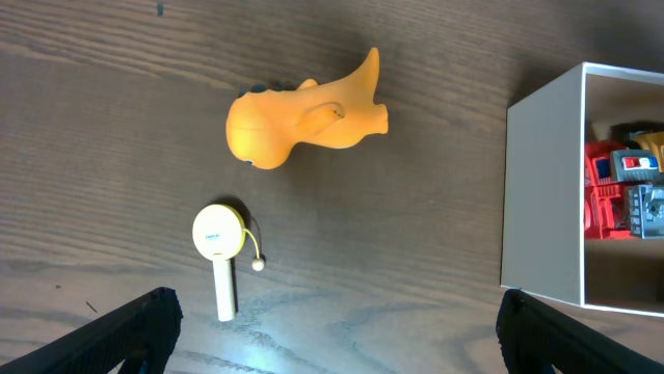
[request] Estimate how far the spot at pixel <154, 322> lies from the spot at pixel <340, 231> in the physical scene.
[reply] 0.245m
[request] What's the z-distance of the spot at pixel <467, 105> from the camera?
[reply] 0.355m
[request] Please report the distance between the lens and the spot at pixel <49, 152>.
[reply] 0.315m
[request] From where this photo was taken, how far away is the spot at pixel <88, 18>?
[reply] 0.336m
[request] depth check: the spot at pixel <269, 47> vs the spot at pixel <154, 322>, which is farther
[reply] The spot at pixel <269, 47>
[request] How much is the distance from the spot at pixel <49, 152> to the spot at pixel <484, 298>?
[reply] 0.438m
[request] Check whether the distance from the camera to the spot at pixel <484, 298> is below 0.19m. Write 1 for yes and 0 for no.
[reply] 0
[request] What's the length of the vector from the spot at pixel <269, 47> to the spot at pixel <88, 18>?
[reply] 0.182m
